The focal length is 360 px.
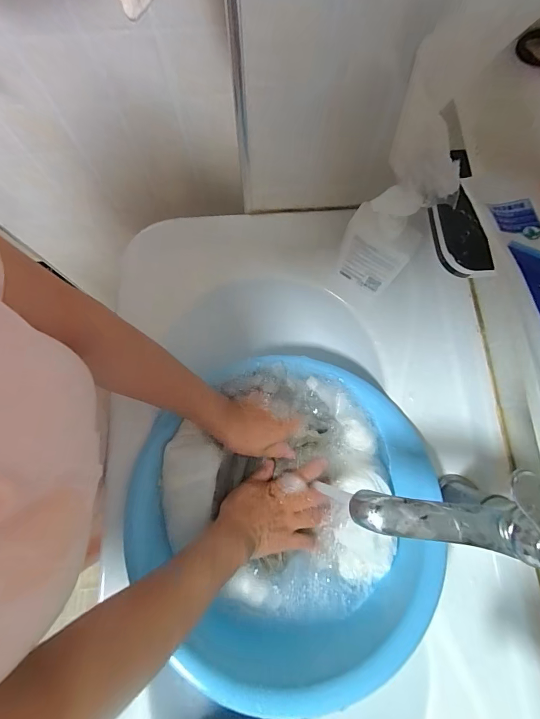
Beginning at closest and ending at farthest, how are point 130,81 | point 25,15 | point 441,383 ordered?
point 25,15
point 130,81
point 441,383

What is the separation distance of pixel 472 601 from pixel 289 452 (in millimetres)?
263

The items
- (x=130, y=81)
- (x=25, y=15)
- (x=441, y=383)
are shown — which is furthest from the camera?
(x=441, y=383)

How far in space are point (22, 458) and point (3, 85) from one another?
0.43 m

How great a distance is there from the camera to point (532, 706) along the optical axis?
1.319 ft

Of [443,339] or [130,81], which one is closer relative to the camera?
[130,81]

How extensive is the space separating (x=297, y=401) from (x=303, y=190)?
0.940 ft

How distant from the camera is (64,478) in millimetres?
256

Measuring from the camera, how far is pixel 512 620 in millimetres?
416

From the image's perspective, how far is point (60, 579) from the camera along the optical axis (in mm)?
245

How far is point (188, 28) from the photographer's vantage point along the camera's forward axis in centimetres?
33.4

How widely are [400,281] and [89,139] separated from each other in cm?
45.9

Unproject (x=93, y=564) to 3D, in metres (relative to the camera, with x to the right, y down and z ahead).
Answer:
(-0.267, 0.306, 0.567)

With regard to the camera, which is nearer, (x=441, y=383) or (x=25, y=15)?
(x=25, y=15)

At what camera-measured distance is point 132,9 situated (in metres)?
0.24

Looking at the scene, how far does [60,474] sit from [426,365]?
1.415 ft

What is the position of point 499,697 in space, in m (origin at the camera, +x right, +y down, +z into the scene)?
(0.248, 0.362, 0.422)

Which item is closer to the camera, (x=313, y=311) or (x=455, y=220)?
(x=455, y=220)

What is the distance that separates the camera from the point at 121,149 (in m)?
0.47

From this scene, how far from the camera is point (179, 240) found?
497 mm

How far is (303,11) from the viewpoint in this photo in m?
0.26

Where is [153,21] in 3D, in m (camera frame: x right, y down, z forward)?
(-0.115, -0.333, 0.329)

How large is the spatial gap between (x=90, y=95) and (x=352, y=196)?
345 mm
